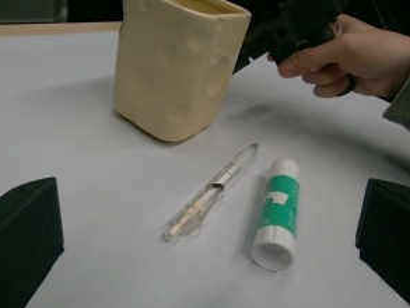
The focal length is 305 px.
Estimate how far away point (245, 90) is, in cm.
41.5
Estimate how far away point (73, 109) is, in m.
0.278
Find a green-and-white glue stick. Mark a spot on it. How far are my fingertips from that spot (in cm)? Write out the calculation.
Where the fingertips would meet: pixel (208, 188), depth ≈ 11.4 cm
Green-and-white glue stick: pixel (276, 210), depth ≈ 20.3 cm
Forward = object depth - fingertip depth = 20.3 - 11.4 = 8.9 cm
Right of the fingertips ≈ 5.3 cm
Down from the fingertips ≈ 2.1 cm
Straight-line distance = √(forward² + right² + down²) = √(8.9² + 5.3² + 2.1²) = 10.6 cm
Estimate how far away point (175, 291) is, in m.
0.168
